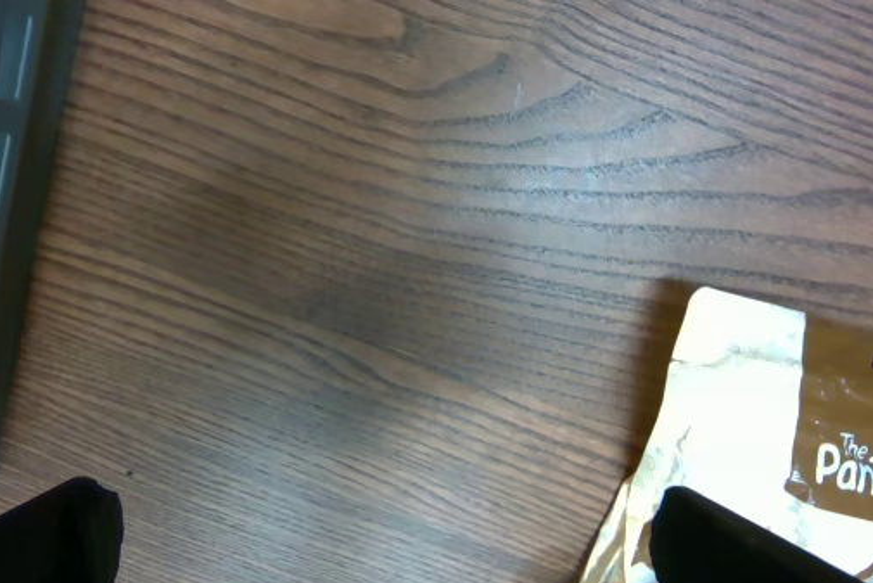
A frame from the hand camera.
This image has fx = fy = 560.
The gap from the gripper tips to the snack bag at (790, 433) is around 7.4 inches.
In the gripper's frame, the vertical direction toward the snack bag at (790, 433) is down.
